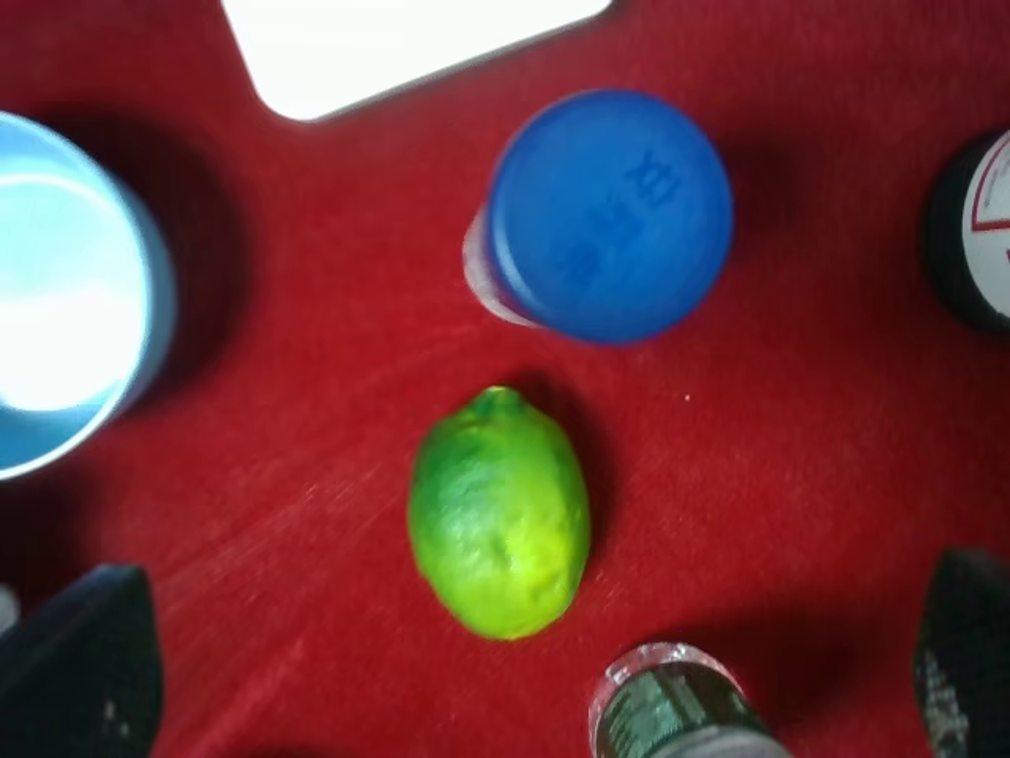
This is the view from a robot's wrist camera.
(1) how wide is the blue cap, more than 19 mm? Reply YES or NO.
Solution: YES
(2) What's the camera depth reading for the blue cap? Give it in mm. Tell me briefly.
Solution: 183 mm or so.
